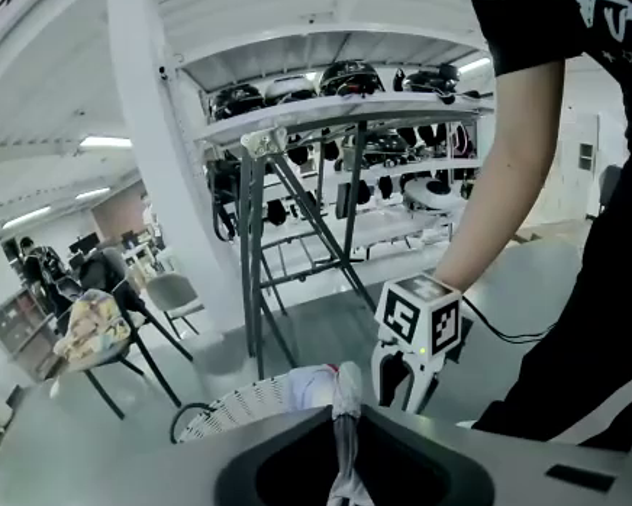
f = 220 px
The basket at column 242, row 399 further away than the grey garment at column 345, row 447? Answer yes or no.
yes
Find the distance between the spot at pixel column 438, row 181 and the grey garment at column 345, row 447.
around 1.76 m
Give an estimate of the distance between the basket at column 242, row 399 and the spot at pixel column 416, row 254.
around 1.96 m
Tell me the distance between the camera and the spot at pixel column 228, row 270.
around 1.23 m
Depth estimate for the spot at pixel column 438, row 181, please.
around 1.46 m
